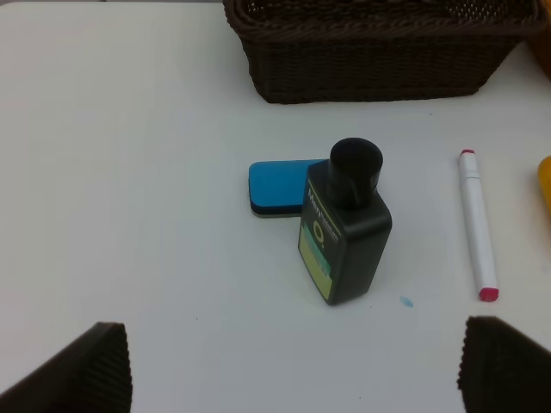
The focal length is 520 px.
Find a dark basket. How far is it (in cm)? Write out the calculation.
Location: (314, 51)
Opposite edges: (245, 51), (509, 51)
Size in pixels = 509 - 245 = 264 px
Physical size ~ 24.6 cm
Distance from the camera = focal length * physical size / size in pixels = 520 * 24.6 / 264 = 48.5 cm
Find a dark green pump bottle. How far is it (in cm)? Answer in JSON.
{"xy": [345, 219], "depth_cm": 32.4}
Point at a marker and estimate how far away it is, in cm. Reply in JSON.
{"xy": [480, 249], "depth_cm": 42.2}
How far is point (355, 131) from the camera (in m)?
0.511
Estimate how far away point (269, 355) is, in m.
0.376
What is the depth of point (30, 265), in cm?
40.6
